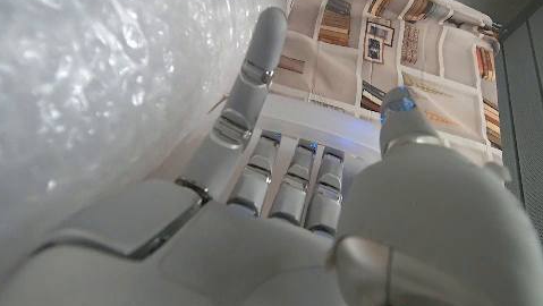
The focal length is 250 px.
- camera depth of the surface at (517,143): 1416 millimeters
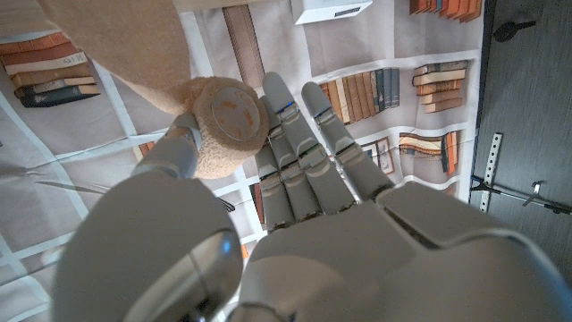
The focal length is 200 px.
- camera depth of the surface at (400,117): 519 millimeters
